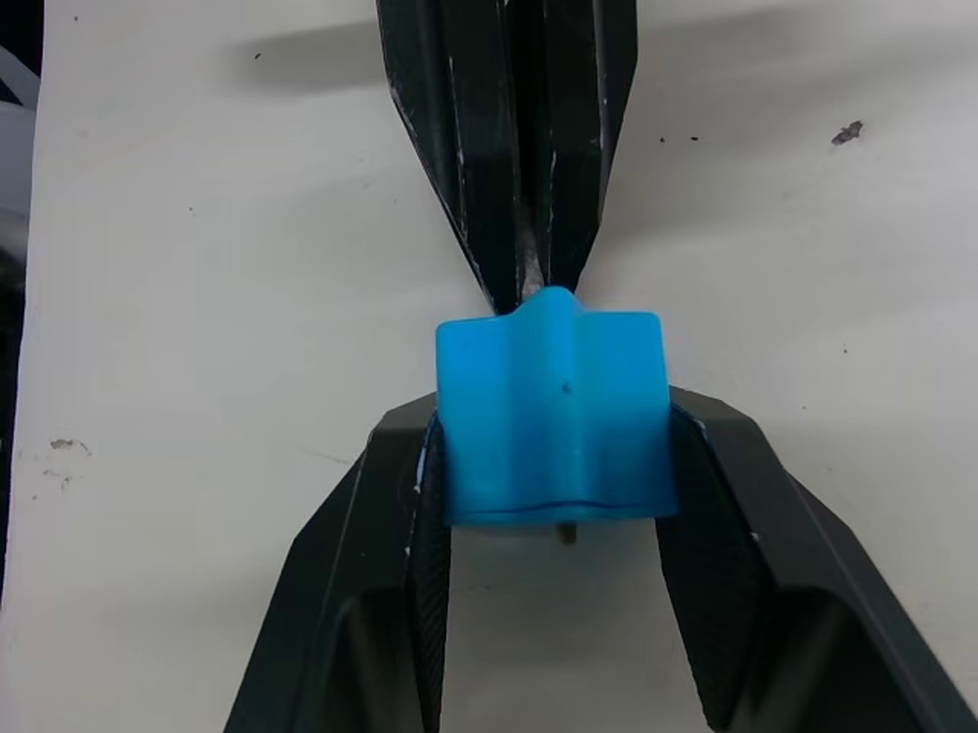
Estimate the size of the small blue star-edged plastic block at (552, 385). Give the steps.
True size ≈ 3.0 cm
Endpoints: (547, 289), (561, 521)
Size in the image = √((561 - 547)² + (521 - 289)²) = 232 px
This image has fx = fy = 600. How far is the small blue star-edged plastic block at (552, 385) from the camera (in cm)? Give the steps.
Depth = focal length × true size / size in the image = 600 × 3.0 / 232 = 7.8 cm
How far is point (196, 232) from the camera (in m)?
0.118
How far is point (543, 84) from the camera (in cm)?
8.6
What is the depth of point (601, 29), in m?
0.087
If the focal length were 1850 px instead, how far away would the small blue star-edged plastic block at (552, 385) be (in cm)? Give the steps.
Depth = focal length × true size / size in the image = 1850 × 3.0 / 232 = 23.9 cm
